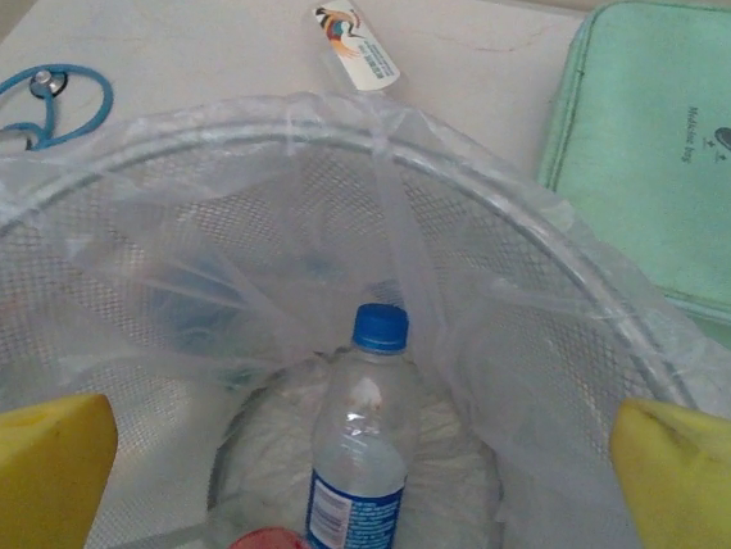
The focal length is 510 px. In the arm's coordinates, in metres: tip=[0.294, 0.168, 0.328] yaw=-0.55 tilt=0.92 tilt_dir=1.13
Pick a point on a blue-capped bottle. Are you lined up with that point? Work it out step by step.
Blue-capped bottle: pixel (362, 447)
Spot straight below the gripper: (414, 461)
Error right in the picture ~ -0.027 m
Error up in the picture ~ 0.006 m
Picture right, in the arm's axes = (cos(yaw), sin(yaw)) = (cos(-0.55), sin(-0.55)) = (0.853, -0.523)
Picture up, in the arm's axes = (-sin(yaw), cos(yaw)) = (0.523, 0.853)
Move = error right * picture right + error up * picture up = -0.027 * (0.853, -0.523) + 0.006 * (0.523, 0.853) = (-0.020, 0.019) m
New position = tip + move = (0.294, 0.168) + (-0.020, 0.019) = (0.274, 0.187) m
Distance to move = sqrt((-0.020)**2 + 0.019**2) = 0.028 m
Lined up (within 0.02 m)? 0.028 >= 0.02, so no
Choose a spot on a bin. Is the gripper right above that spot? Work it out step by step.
Bin: pixel (539, 357)
Spot straight below the gripper: (414, 461)
Error right in the picture ~ 0.050 m
Error up in the picture ~ 0.029 m
Picture right, in the arm's axes = (cos(yaw), sin(yaw)) = (cos(-0.55), sin(-0.55)) = (0.853, -0.523)
Picture up, in the arm's axes = (-sin(yaw), cos(yaw)) = (0.523, 0.853)
Move = error right * picture right + error up * picture up = 0.050 * (0.853, -0.523) + 0.029 * (0.523, 0.853) = (0.058, -0.001) m
New position = tip + move = (0.294, 0.168) + (0.058, -0.001) = (0.352, 0.167) m
Distance to move = sqrt(0.058**2 + (-0.001)**2) = 0.058 m
Lined up (within 0.02 m)? 0.058 >= 0.02, so no
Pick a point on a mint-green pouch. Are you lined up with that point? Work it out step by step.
Mint-green pouch: pixel (667, 152)
Spot straight below the gripper: (414, 461)
Error right in the picture ~ 0.184 m
Error up in the picture ~ 0.200 m
Picture right, in the arm's axes = (cos(yaw), sin(yaw)) = (cos(-0.55), sin(-0.55)) = (0.853, -0.523)
Picture up, in the arm's axes = (-sin(yaw), cos(yaw)) = (0.523, 0.853)
Move = error right * picture right + error up * picture up = 0.184 * (0.853, -0.523) + 0.200 * (0.523, 0.853) = (0.262, 0.074) m
New position = tip + move = (0.294, 0.168) + (0.262, 0.074) = (0.556, 0.242) m
Distance to move = sqrt(0.262**2 + 0.074**2) = 0.272 m
Lined up (within 0.02 m)? 0.272 >= 0.02, so no
